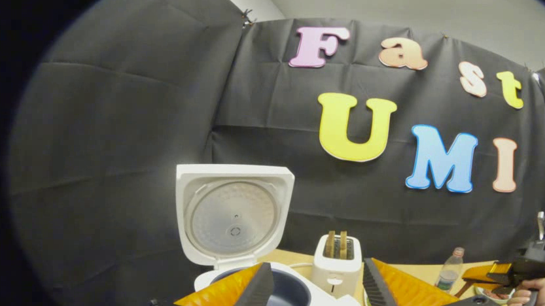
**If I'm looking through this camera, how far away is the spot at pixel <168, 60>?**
745 millimeters

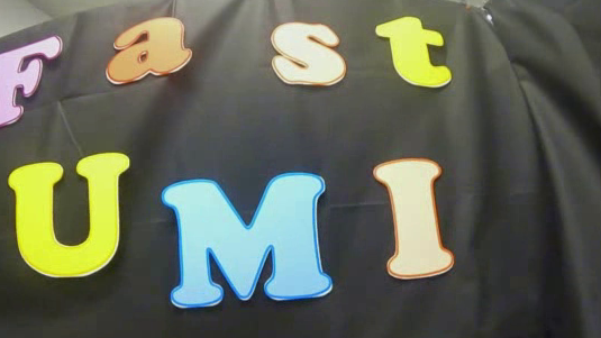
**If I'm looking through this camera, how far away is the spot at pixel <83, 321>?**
626 millimeters

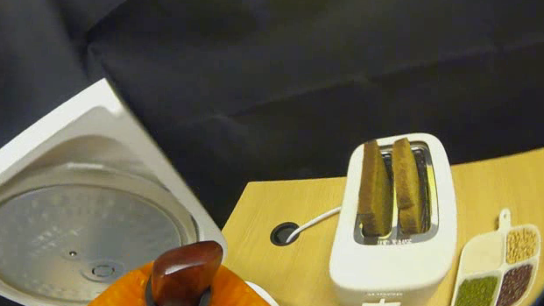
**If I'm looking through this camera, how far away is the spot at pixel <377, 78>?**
476 millimeters

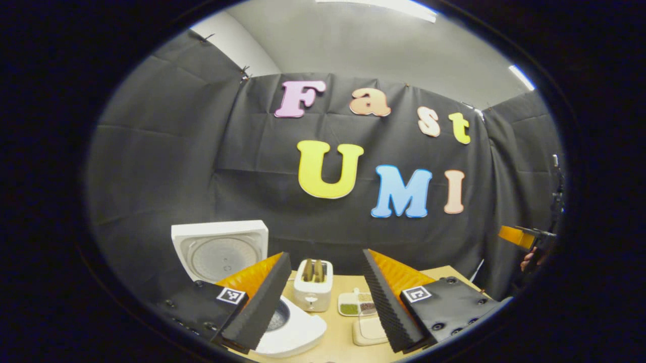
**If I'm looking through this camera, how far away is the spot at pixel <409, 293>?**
59 millimeters

